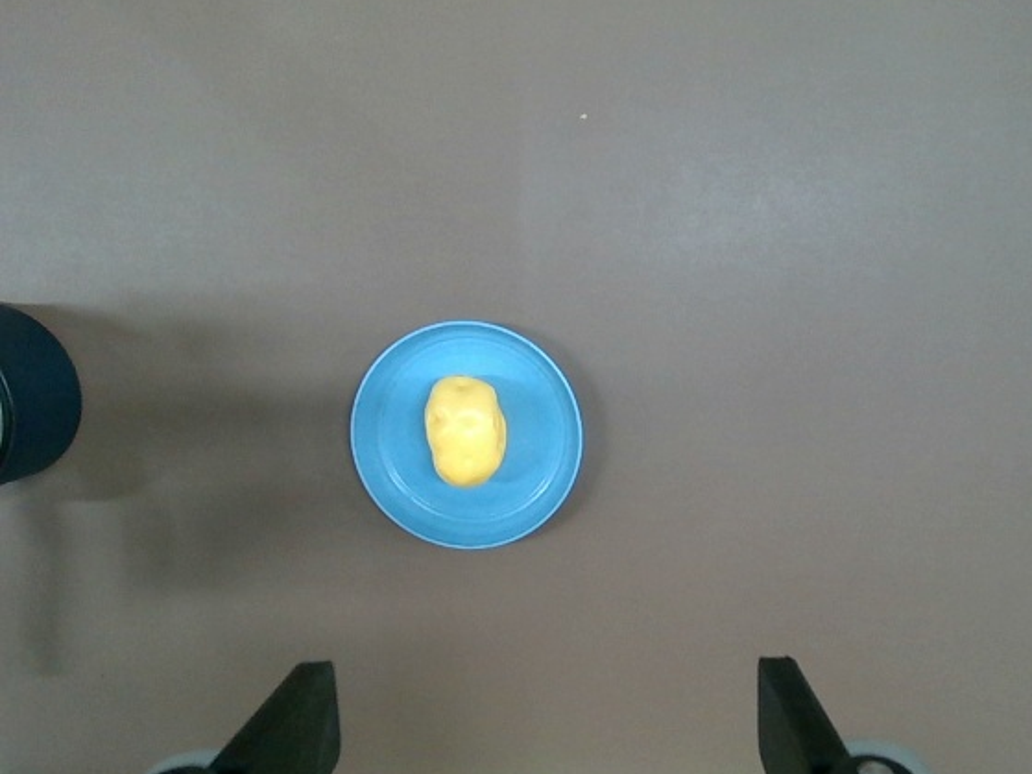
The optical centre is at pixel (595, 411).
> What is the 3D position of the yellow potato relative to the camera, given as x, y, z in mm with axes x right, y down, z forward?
[-101, 9, 562]
